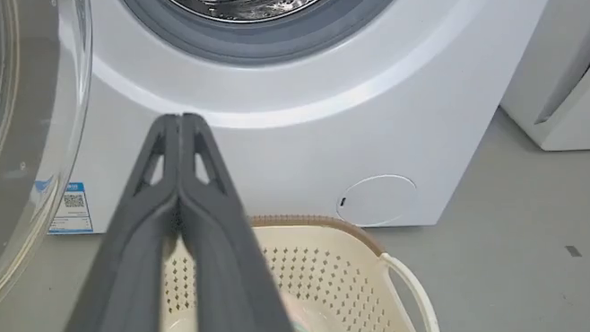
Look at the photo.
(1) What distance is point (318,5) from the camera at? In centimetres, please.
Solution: ~50.6 cm
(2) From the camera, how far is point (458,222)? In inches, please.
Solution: ~32.1 in
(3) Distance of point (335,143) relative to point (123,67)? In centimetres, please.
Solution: ~28.5 cm
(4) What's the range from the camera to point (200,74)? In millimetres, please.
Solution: ~496 mm
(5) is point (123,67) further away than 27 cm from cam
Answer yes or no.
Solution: yes
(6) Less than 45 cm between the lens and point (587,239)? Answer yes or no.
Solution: no
